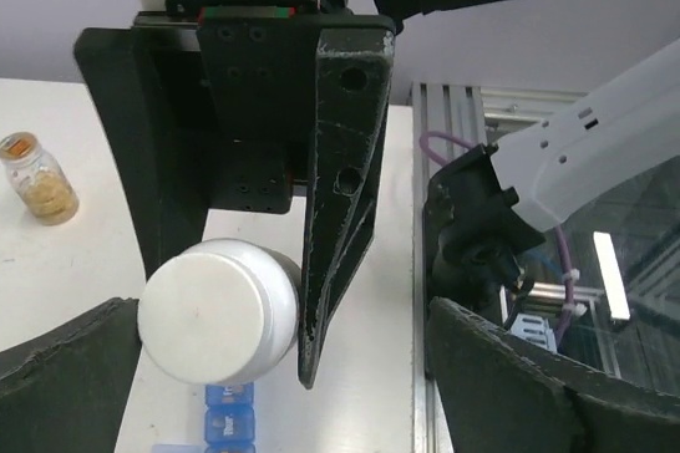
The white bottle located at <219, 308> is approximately 52mm in width.
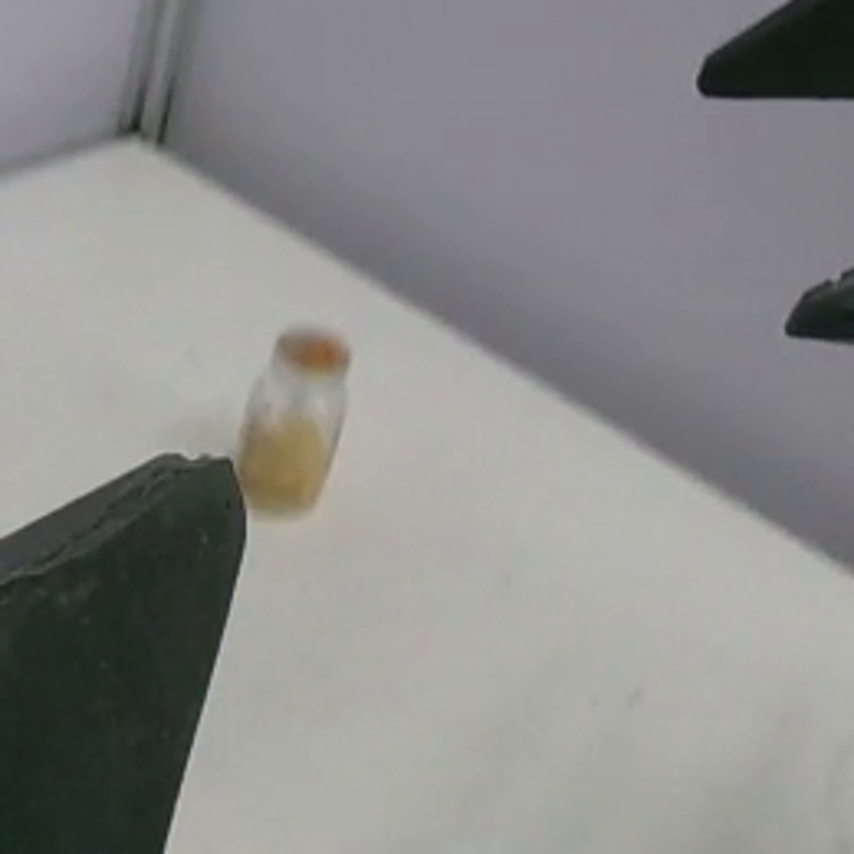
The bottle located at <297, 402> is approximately 47mm in width.
